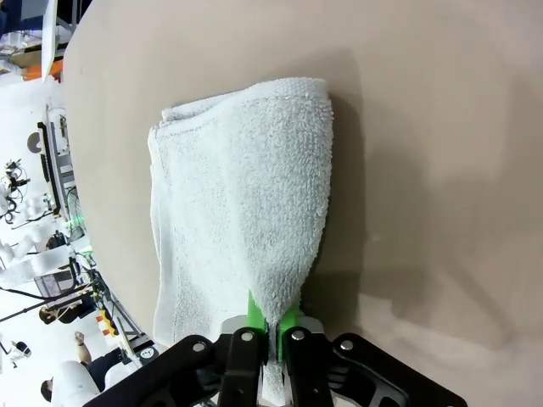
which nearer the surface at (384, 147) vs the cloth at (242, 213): surface at (384, 147)
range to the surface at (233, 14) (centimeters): 14.7
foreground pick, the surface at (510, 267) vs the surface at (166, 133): surface at (510, 267)
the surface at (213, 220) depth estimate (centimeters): 17.7
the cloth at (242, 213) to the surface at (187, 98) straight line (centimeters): 11.4
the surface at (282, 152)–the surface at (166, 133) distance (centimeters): 11.3
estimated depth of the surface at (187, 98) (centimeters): 20.1
